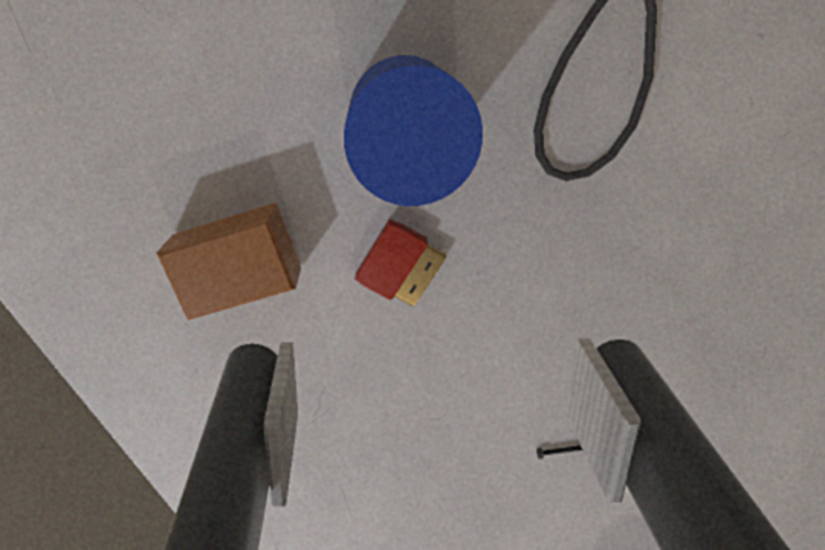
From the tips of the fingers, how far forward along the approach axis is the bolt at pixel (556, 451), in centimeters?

about 15.6 cm

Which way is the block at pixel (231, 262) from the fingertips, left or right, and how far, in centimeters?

5.9 cm left

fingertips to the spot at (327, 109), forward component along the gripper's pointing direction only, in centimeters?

about 17.2 cm

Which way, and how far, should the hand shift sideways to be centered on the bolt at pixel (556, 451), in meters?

0.084 m right

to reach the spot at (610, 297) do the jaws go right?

yes

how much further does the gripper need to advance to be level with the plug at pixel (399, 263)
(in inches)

about 6.3 in

